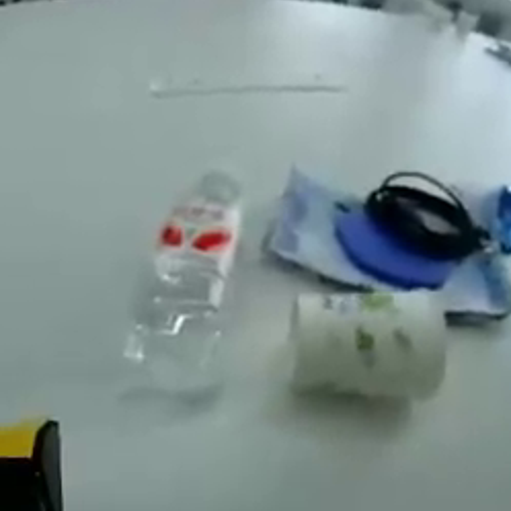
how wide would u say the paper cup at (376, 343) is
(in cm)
The true width of the paper cup at (376, 343) is 5.8 cm.

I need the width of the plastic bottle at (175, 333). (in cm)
The plastic bottle at (175, 333) measures 4.6 cm across.

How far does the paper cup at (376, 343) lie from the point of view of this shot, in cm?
The camera is separated from the paper cup at (376, 343) by 22.8 cm.

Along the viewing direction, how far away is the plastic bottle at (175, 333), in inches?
The plastic bottle at (175, 333) has a depth from the camera of 8.7 in.

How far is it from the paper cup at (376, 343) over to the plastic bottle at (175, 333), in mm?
The 3D distance between the paper cup at (376, 343) and the plastic bottle at (175, 333) comes to 108 mm.

